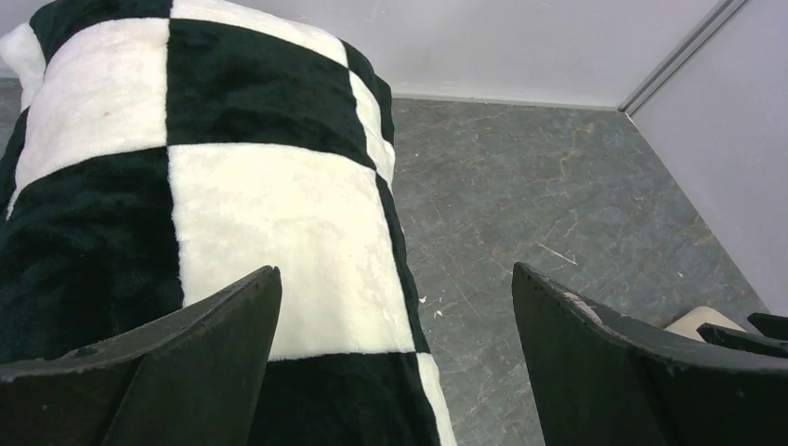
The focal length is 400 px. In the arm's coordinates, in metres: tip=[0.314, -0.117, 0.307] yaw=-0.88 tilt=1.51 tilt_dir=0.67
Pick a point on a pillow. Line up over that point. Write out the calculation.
Pillow: pixel (198, 162)
Where the gripper would land: (348, 357)
Gap right in the image: about -0.106 m
Gap up in the image: about 0.110 m
Image right, in the arm's axes = (cos(yaw), sin(yaw)) = (cos(-0.88), sin(-0.88)) = (0.637, -0.771)
Image up, in the arm's axes = (-sin(yaw), cos(yaw)) = (0.771, 0.637)
Move = gap right * image right + gap up * image up = -0.106 * (0.637, -0.771) + 0.110 * (0.771, 0.637) = (0.017, 0.152) m
Goal = tip + move = (0.314, -0.117) + (0.017, 0.152) = (0.331, 0.035) m
Length of the move = sqrt(0.017^2 + 0.152^2) = 0.153 m
Lined up to begin with (within 0.02 m)? 0.153 >= 0.02, so no
